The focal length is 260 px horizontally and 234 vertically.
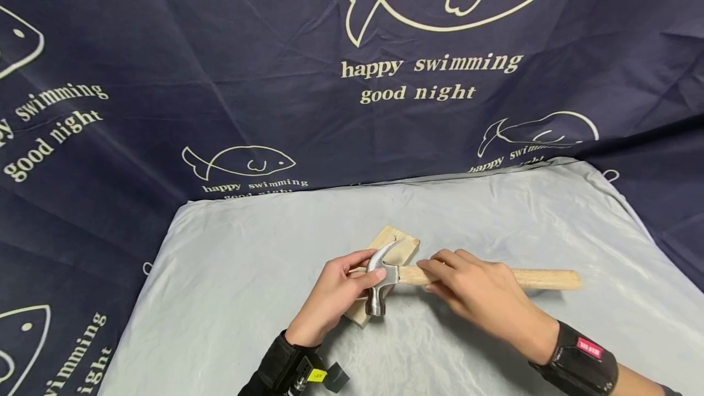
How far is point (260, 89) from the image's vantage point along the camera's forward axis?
390 mm

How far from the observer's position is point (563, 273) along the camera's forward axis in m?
0.402

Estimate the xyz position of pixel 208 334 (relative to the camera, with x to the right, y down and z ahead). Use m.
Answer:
(-0.263, 0.269, 0.456)

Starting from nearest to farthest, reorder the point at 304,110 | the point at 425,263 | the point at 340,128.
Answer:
the point at 425,263 < the point at 304,110 < the point at 340,128

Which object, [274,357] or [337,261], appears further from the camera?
[337,261]

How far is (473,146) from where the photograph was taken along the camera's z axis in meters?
0.527

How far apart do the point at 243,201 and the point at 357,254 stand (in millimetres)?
404

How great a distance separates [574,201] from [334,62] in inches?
23.82

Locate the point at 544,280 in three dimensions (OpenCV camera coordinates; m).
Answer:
(0.291, 0.142, 0.396)

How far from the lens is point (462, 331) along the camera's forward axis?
0.426m

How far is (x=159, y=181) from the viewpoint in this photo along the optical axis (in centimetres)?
58.6

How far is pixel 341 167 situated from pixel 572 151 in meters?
0.554

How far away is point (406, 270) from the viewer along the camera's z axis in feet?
1.296

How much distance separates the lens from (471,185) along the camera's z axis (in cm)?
63.6

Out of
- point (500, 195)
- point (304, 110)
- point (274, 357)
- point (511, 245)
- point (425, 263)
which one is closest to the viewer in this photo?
point (274, 357)

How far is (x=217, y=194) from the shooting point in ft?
2.138

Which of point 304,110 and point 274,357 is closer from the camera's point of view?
point 274,357

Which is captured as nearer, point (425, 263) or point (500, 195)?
point (425, 263)

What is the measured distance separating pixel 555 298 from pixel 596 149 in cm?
39.8

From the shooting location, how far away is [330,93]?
0.413 m

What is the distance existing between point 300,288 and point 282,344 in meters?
0.196

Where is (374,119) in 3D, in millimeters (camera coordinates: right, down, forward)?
(33, -155, 462)

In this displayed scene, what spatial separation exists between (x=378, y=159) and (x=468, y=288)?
12.50 inches
